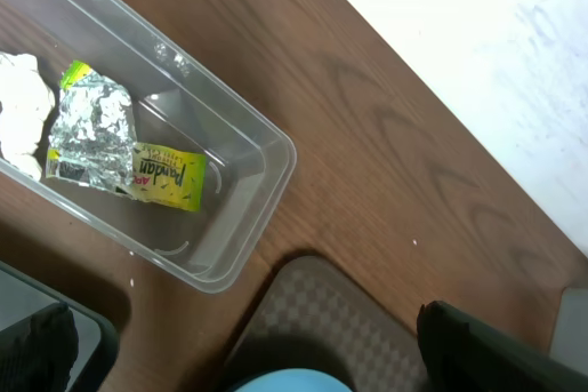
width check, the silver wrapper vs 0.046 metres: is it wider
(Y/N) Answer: Y
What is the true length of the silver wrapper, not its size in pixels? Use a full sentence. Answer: The object referred to as the silver wrapper is roughly 0.088 metres long.
